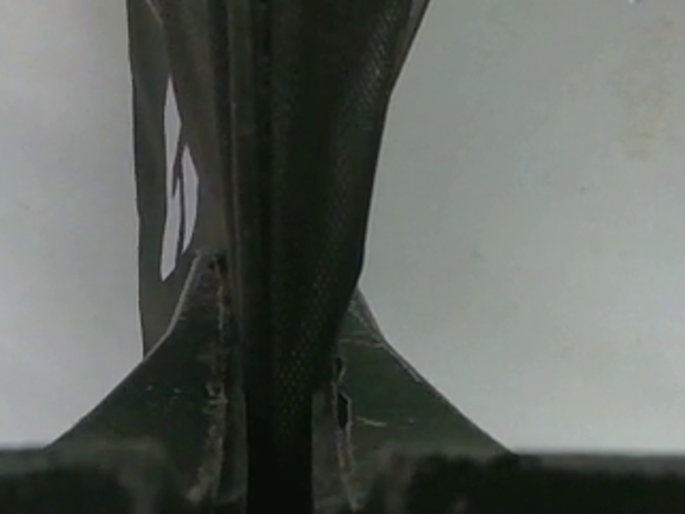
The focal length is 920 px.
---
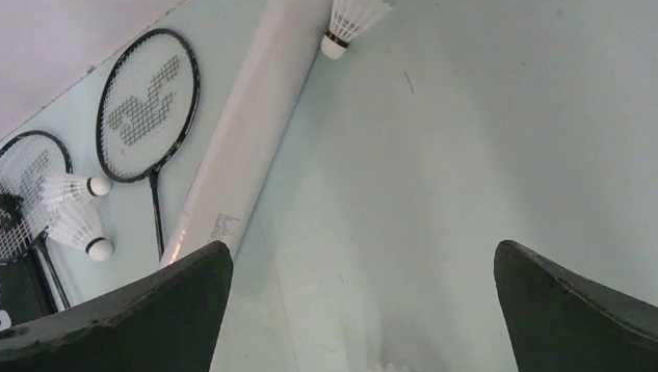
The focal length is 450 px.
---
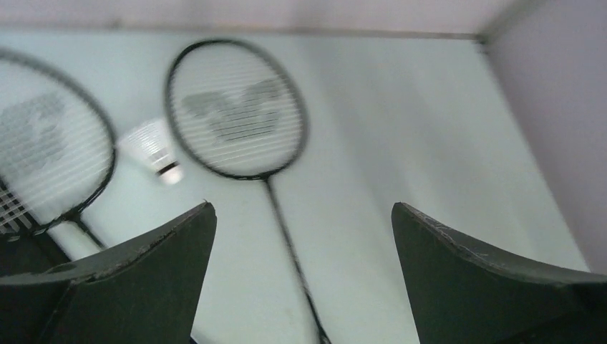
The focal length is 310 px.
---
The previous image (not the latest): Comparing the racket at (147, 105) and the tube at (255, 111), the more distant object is the racket.
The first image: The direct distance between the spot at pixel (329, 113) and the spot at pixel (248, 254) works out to 1.7 cm.
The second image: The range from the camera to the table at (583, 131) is 32.4 cm.
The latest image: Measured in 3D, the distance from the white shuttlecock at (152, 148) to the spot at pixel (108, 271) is 37.0 cm.
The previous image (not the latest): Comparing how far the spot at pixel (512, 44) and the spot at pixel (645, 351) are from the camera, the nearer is the spot at pixel (645, 351).
